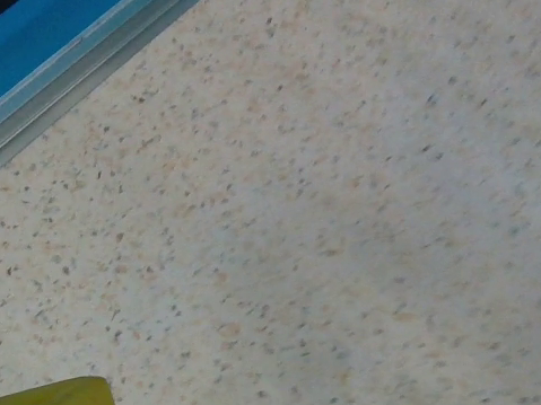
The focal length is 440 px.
TCP lateral offset to the blue edge rail at x=63, y=41: 13.7 cm left
the blue edge rail at x=63, y=41 height off gripper centerline, wrist view: 6.4 cm up
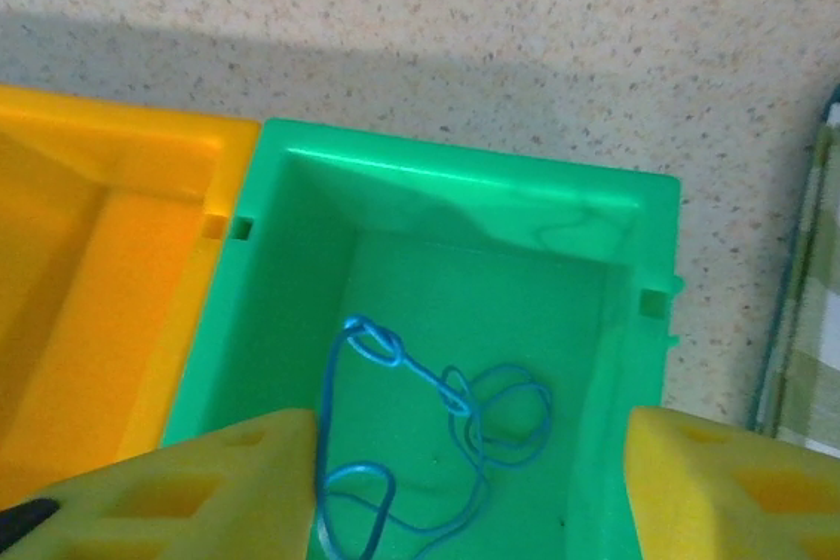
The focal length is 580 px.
TCP lateral offset to the green bin at x=475, y=193: 0.2 cm right
the green bin at x=475, y=193 height off gripper centerline, wrist view: 0.5 cm up
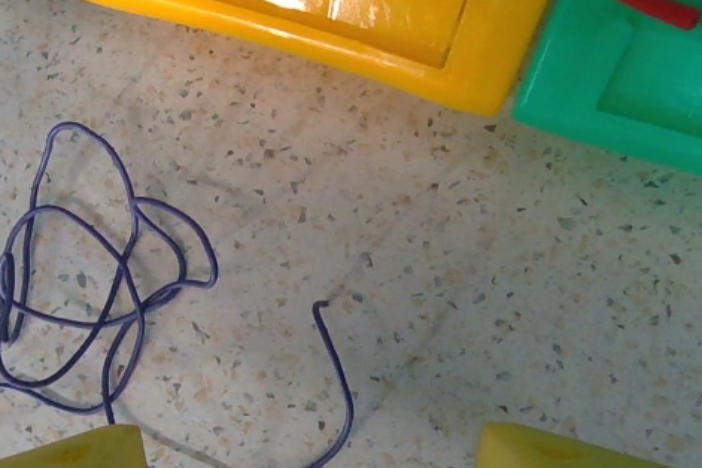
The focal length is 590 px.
TCP lateral offset to the green bin at x=658, y=81: 6.9 cm right
the green bin at x=658, y=81 height off gripper centerline, wrist view: 4.9 cm up
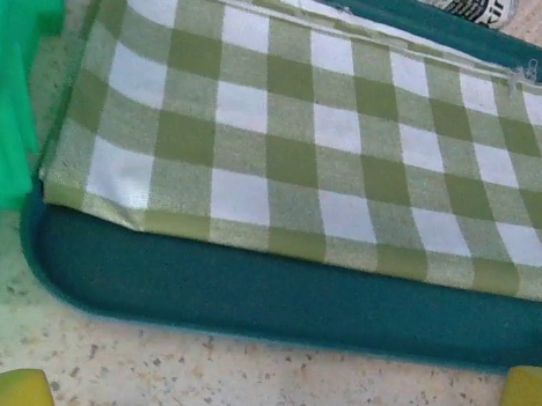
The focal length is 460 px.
TCP lateral offset to the green-and-white checked cloth at x=359, y=174: 4.1 cm right
